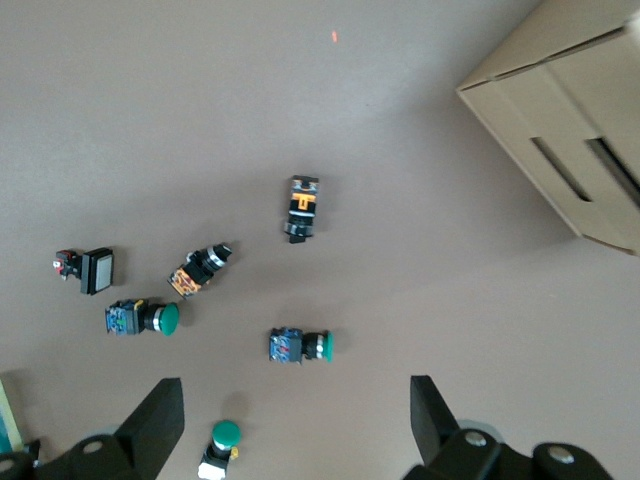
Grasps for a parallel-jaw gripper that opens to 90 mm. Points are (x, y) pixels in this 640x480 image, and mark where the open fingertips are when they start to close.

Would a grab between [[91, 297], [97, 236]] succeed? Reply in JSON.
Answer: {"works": true}

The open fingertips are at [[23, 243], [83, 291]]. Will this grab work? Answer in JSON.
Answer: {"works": false, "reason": "slips"}

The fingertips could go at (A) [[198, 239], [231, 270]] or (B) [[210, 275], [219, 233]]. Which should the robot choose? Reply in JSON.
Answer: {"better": "A", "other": "finger_hits_object"}

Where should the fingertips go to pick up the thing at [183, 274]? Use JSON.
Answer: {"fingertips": [[182, 248], [221, 280]]}

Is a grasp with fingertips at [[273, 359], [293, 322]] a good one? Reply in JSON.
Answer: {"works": true}

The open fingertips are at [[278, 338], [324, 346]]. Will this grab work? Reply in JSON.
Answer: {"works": false, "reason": "too_narrow"}

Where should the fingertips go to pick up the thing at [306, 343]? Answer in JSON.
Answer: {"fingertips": [[266, 336], [335, 348]]}

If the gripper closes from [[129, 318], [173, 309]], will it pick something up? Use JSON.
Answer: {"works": false, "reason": "too_narrow"}

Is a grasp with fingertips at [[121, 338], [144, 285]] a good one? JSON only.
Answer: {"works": true}

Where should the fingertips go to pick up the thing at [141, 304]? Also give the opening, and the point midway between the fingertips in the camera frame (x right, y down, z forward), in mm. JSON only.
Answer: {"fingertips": [[143, 291], [148, 334]], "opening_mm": 58, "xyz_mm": [-221, 90, 483]}

